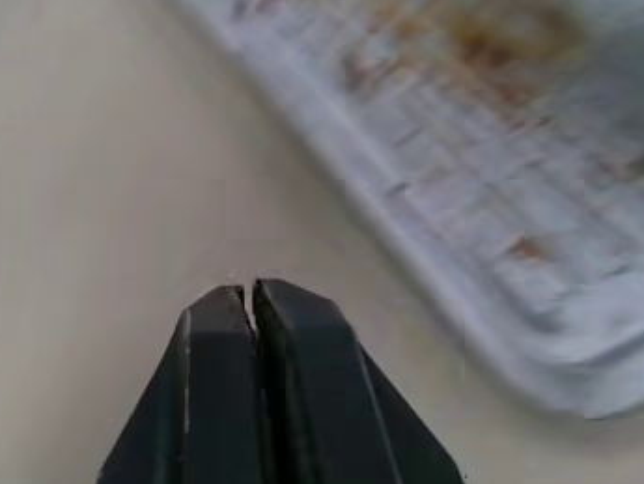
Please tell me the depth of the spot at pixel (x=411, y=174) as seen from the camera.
The camera is 0.156 m from the spot at pixel (x=411, y=174).
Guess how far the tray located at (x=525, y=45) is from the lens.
0.201 m from the camera.
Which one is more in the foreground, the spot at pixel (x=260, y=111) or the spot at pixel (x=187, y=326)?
Should be the spot at pixel (x=187, y=326).
